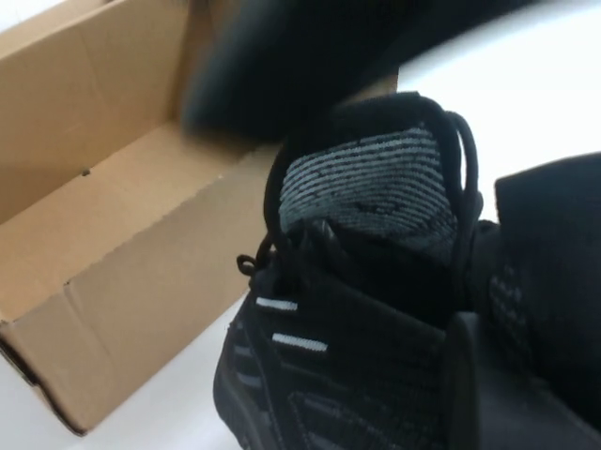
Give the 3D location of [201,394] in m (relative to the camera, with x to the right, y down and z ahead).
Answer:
(-0.062, 0.101, 0.369)

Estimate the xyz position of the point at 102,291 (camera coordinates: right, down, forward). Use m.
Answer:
(-0.098, 0.027, 0.288)

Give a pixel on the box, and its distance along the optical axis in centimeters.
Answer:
(142, 282), 31.0 centimeters

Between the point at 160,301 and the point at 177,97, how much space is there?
274 mm

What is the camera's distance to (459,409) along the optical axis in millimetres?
74

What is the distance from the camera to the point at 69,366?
0.299m

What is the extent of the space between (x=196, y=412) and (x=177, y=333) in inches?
2.01

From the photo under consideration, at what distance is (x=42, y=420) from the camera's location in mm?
363

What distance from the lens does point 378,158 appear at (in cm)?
14.8

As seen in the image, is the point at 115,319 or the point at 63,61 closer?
the point at 115,319

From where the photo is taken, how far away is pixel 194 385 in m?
0.373

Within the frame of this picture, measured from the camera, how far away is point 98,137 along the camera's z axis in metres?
0.500

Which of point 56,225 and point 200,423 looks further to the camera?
point 56,225

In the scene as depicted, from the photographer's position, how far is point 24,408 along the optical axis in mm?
368

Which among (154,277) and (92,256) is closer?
(154,277)

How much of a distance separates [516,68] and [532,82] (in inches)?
1.06

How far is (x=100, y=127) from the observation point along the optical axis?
0.498m

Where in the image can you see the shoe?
(357, 356)
